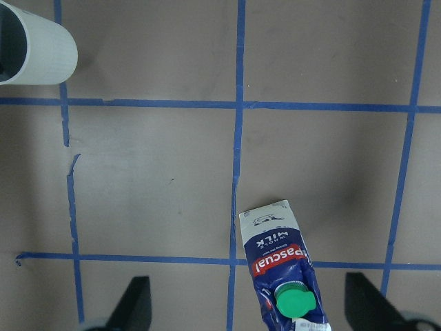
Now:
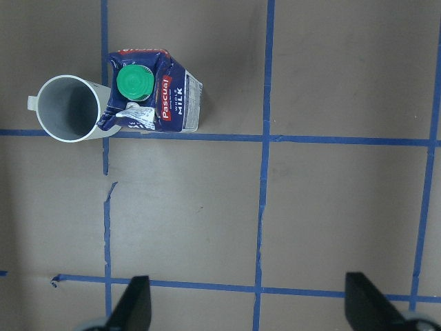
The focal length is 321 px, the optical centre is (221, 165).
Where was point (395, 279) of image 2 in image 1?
[370, 248]
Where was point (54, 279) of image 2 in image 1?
[18, 257]
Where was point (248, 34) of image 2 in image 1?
out of view
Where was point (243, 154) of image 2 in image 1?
[215, 122]
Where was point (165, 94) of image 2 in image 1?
moved
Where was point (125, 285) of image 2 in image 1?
[95, 261]
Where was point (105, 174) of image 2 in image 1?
[66, 145]
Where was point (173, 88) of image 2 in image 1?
moved
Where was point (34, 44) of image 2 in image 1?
out of view
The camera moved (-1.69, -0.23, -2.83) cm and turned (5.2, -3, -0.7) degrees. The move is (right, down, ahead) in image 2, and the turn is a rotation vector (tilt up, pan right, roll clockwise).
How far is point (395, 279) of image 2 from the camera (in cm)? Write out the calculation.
In image 1: (370, 248)
Lens distortion: small
Without the rotation = (370, 248) rotated by (-5.2, 3, 0.7) degrees = (394, 285)
Shift in y = 285 - 279 = 6 px, too small to triangulate
Depth ≈ 48.6 cm
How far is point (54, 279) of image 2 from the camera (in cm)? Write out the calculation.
In image 1: (18, 257)
Lens distortion: small
Without the rotation = (18, 257) rotated by (-5.2, 3, 0.7) degrees = (34, 284)
Shift in x = 34 - 54 = -20 px
Pixels from centre = 34 - 221 = -187 px
Depth = (focal length * move right - pixels from centre * move ahead) / shift = (321 * (-1.69) - (-187) * (-2.83)) / (-20) = (-542.49 - 529.21) / (-20) = -1071.7 / (-20) = 53.6 cm
